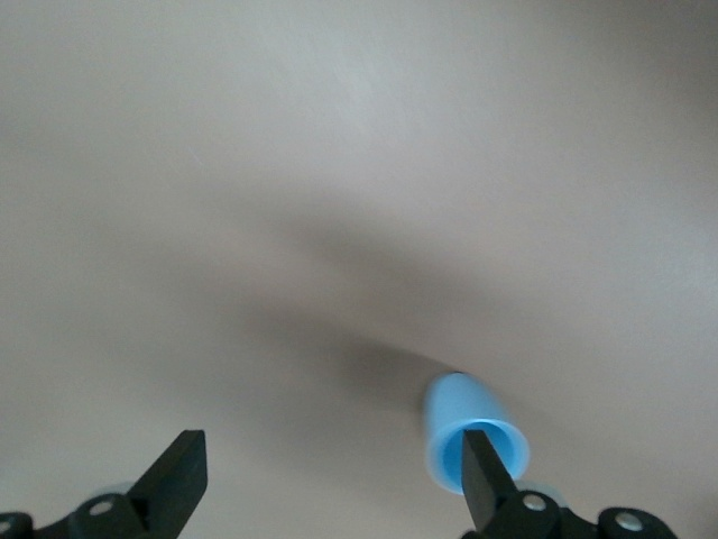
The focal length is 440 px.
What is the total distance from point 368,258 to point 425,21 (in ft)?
0.694

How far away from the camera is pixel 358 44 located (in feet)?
1.209

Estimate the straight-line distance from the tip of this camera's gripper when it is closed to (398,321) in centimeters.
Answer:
28.4

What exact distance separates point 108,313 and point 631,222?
52.6 centimetres

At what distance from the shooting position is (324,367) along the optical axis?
461mm

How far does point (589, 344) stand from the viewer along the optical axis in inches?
17.51

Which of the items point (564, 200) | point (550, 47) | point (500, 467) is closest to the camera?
point (500, 467)

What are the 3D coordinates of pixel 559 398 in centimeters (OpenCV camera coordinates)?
(21.1, 13.3, 46.4)

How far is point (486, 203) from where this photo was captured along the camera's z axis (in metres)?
0.407

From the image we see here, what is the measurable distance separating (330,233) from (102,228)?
8.81 inches

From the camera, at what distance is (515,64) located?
1.215 feet

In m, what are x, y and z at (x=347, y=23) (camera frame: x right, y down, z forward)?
(-0.013, -0.212, 0.364)

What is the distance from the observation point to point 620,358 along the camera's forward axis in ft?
1.474

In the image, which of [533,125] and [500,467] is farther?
[533,125]

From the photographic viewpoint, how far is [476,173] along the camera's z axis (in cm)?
39.9

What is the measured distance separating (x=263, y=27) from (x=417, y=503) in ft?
1.731

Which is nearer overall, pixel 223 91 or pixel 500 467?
pixel 500 467

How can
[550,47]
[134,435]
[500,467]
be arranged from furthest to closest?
[134,435], [550,47], [500,467]

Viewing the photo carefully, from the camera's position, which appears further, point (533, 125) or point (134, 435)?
point (134, 435)

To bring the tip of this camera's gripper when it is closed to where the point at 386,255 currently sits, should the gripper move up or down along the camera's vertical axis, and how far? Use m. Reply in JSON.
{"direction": "up", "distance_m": 0.081}

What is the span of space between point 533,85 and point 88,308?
0.482 metres

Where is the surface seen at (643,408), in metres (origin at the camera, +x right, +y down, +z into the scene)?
(0.304, 0.145, 0.466)

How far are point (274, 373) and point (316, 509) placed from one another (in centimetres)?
19.1

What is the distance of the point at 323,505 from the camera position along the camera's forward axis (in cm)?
52.0

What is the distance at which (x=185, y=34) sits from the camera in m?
0.369

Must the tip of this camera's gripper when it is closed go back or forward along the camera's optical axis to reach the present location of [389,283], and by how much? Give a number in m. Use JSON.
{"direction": "forward", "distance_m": 0.268}

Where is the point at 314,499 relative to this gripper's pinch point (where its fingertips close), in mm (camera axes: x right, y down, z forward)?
(-47, 206, 353)
